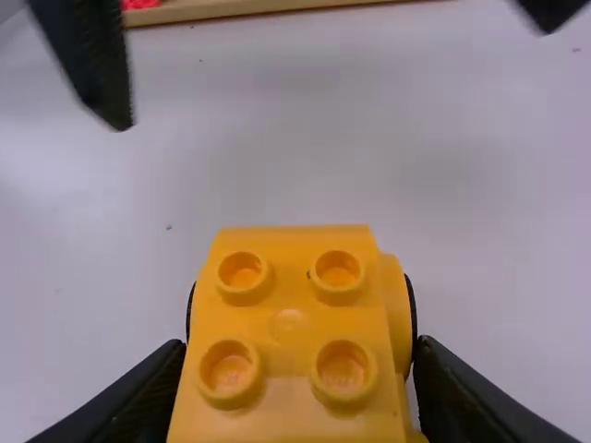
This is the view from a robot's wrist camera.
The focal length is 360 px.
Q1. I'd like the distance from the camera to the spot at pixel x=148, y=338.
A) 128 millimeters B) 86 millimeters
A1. A

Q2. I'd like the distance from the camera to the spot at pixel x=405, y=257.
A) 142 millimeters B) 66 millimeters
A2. A

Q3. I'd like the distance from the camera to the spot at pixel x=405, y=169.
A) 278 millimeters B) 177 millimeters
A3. B

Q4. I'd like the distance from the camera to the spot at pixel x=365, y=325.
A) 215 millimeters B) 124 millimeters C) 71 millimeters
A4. C

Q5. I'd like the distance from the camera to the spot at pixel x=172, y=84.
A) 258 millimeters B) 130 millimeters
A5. A

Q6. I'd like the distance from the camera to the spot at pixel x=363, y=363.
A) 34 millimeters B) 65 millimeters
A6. B

